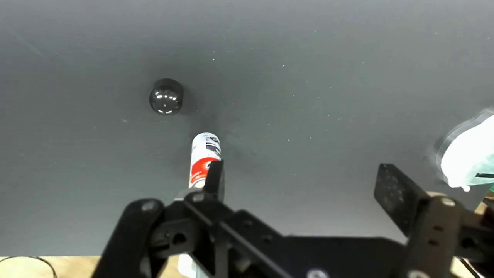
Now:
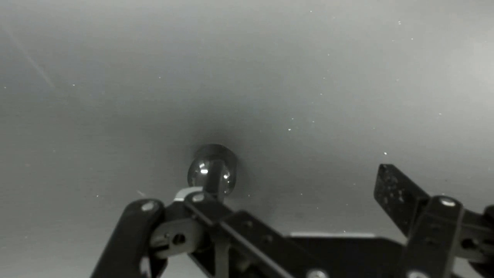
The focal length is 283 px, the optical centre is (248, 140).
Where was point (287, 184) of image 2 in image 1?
[222, 98]
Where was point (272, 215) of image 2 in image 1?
[217, 121]
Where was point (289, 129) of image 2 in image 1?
[214, 59]
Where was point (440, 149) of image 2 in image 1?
[321, 56]
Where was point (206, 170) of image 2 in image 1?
[160, 95]
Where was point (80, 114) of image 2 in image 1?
[67, 72]
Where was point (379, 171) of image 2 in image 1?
on the gripper
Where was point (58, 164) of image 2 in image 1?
[62, 110]
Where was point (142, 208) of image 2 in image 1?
on the gripper
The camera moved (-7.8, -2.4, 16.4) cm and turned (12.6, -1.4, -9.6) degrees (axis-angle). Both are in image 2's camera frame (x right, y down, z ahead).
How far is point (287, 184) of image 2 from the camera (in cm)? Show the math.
Same point in image 1: (222, 98)
Lens distortion: small
With the camera's turn undone = (222, 98) rotated by (-12.6, 1.4, 9.6) degrees = (231, 157)
Parallax in x = 231 - 287 = -56 px
Pixels from centre = 231 - 248 = -17 px
Depth = (focal length * move right - pixels from centre * move ahead) / parallax = (283 * (-7.8) - (-17) * 16.4) / (-56) = (-2207.4 - (-278.8)) / (-56) = -1928.6 / (-56) = 34.4 cm
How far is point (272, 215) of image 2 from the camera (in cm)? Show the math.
Same point in image 1: (217, 121)
Lens distortion: small
With the camera's turn undone = (217, 121) rotated by (-12.6, 1.4, 9.6) degrees = (222, 179)
Parallax in x = 222 - 272 = -50 px
Pixels from centre = 222 - 248 = -26 px
Depth = (focal length * move right - pixels from centre * move ahead) / parallax = (283 * (-7.8) - (-26) * 16.4) / (-50) = (-2207.4 - (-426.4)) / (-50) = -1781 / (-50) = 35.6 cm
